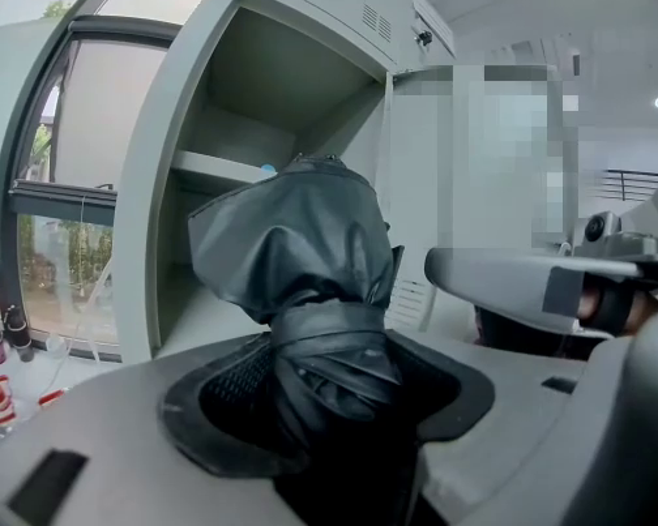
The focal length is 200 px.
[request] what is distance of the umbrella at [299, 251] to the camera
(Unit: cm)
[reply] 8.8
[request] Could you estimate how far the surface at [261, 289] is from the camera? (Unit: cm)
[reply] 9.1
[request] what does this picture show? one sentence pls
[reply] A wrist camera view of a gripper with a bundled black item, which looks like a folded umbrella, in front of an open light-grey cabinet.
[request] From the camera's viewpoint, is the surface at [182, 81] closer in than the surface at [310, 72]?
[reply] Yes.
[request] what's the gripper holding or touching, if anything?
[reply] a black bundle, likely a folded umbrella
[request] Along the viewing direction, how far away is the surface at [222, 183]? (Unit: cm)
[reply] 23.3
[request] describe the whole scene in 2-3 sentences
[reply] A dark, strap-wrapped bundle that looks like a folded umbrella sits between black gripper pads in the middle of the view. Behind it is an open pale grey cabinet with a shelf, with a small blue item partly visible on it. There is a dark-framed window on the left, and on the right are a pixelated patch and some light-coloured equipment with a round black lens.
